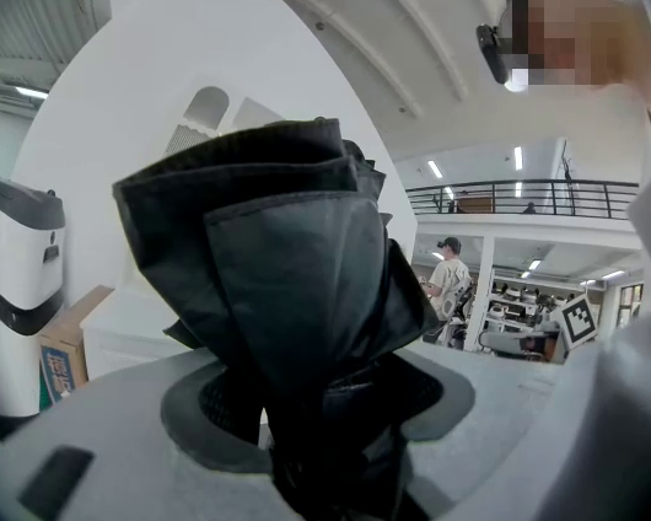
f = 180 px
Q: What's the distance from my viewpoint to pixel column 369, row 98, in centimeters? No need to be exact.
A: 431 cm
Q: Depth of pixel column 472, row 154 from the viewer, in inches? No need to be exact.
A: 164 in
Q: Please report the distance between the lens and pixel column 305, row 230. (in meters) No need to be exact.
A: 0.06 m
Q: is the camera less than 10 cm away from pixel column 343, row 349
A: Yes
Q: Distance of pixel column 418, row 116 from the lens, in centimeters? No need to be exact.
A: 445 cm
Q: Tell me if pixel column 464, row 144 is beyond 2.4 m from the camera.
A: Yes
